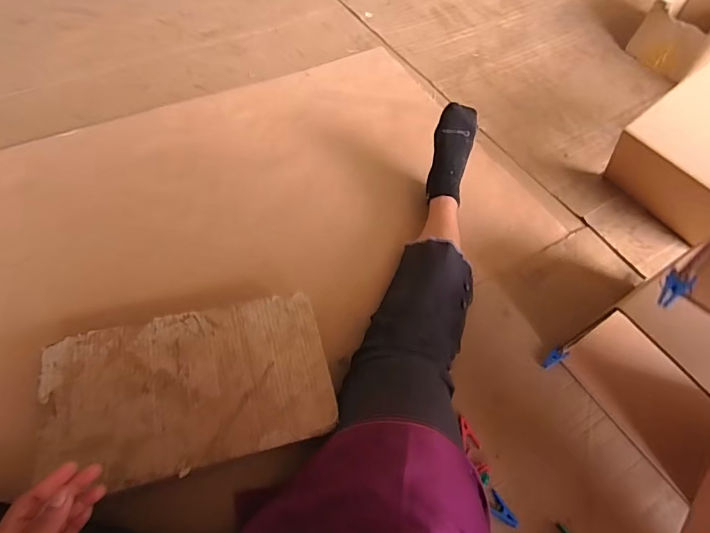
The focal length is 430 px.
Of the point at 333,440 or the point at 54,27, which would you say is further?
the point at 54,27

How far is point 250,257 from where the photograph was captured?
80.9 centimetres

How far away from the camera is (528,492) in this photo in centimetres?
63.0

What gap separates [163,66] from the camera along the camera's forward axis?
1.029 metres

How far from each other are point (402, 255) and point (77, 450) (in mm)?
570

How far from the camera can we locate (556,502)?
0.627 m

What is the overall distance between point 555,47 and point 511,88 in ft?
0.802

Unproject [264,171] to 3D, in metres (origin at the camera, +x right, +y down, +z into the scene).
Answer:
(-0.190, -0.201, 0.903)

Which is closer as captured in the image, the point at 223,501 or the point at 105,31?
the point at 223,501

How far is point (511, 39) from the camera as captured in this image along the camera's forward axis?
1.229 meters

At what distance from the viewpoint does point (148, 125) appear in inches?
35.33

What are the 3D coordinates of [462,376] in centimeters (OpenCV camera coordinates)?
(17.9, 18.3, 71.3)

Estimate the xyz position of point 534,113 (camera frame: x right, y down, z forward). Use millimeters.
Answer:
(454, -385, 1083)

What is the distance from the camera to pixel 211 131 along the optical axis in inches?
36.13

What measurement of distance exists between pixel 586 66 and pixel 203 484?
135.1 cm

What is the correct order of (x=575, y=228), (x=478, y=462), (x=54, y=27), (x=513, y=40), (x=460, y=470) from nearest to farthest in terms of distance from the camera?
(x=460, y=470) → (x=478, y=462) → (x=575, y=228) → (x=54, y=27) → (x=513, y=40)

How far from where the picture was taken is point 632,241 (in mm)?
885

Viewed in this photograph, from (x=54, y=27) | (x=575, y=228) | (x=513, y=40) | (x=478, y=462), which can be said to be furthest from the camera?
(x=513, y=40)

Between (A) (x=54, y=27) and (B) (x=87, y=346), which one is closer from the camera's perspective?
(B) (x=87, y=346)

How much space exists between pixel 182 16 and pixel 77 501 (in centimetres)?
121.5

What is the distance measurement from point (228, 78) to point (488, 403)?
0.936 m

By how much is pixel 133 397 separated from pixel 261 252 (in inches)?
13.47

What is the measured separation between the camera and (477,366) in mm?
719
